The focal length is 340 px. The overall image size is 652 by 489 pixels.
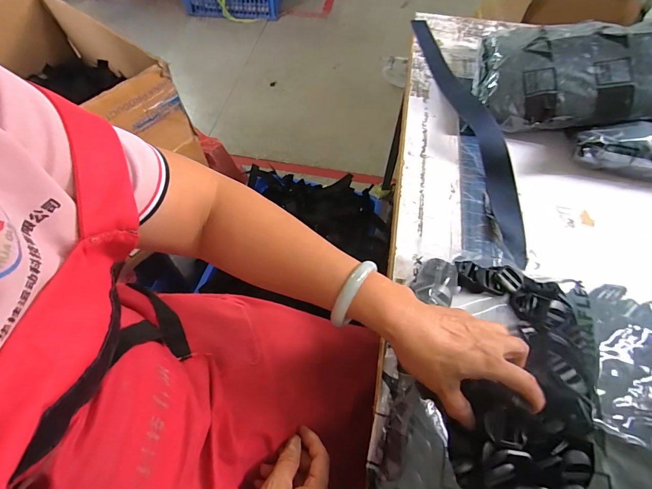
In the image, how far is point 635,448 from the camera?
0.292 meters

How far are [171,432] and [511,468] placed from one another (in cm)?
28.3

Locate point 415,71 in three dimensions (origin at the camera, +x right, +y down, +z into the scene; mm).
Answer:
(174, -336, 657)

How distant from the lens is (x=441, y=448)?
302 mm

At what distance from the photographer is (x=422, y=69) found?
0.656m

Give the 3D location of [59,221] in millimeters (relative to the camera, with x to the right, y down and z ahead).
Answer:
(-158, -14, 201)

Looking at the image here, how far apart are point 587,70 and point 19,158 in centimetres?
66.6

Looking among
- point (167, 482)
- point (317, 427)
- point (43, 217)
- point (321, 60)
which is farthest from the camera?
point (321, 60)

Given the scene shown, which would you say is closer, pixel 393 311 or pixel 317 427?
pixel 393 311

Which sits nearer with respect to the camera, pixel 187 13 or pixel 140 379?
pixel 140 379

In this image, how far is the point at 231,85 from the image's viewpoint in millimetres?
1811

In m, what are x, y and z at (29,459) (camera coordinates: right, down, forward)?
(-0.171, 0.124, 0.195)

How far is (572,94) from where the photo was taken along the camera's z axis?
49.6 cm

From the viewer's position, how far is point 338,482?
0.390 m

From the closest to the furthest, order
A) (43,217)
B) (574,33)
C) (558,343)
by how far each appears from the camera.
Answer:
(43,217) < (558,343) < (574,33)

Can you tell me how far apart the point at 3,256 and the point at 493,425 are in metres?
0.365

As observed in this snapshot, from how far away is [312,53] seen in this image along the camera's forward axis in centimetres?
185.8

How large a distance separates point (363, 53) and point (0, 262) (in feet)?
6.531

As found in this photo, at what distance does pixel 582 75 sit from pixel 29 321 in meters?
0.681

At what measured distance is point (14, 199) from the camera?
0.582 ft

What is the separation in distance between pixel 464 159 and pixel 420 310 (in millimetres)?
326

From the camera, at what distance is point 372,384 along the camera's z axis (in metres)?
0.436

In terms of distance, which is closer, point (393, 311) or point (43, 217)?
point (43, 217)
